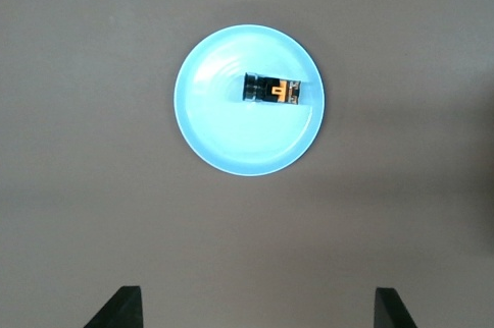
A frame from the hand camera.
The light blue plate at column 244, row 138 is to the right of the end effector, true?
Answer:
no
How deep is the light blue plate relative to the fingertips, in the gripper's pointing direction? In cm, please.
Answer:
roughly 35.3 cm
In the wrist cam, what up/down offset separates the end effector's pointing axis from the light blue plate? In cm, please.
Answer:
6.0 cm up
